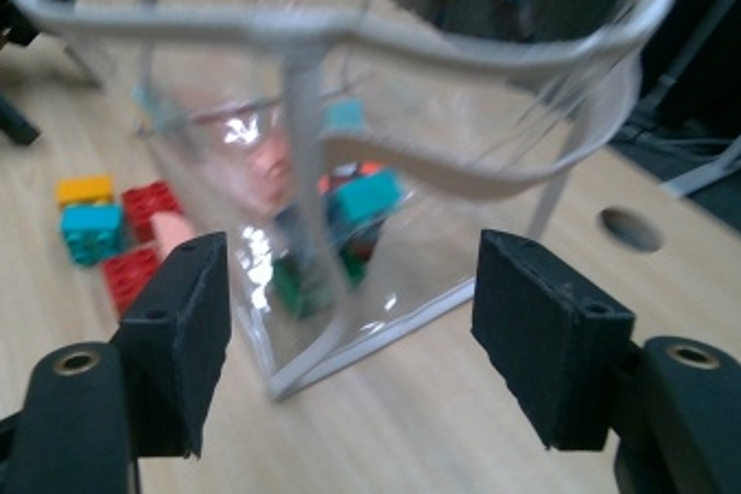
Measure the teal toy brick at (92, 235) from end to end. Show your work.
Physical size ≈ 3.5 cm
Edge pixels: (92, 206), (92, 263)
Apparent size = 263 - 206 = 57 px
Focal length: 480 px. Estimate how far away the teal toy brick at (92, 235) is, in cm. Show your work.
Depth = focal length * physical size / apparent size = 480 * 3.5 / 57 = 29.5 cm
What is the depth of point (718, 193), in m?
1.517
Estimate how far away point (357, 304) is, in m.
0.294
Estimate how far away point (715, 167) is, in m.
1.547
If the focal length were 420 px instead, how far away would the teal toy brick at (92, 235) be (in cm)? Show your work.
Depth = focal length * physical size / apparent size = 420 * 3.5 / 57 = 25.8 cm
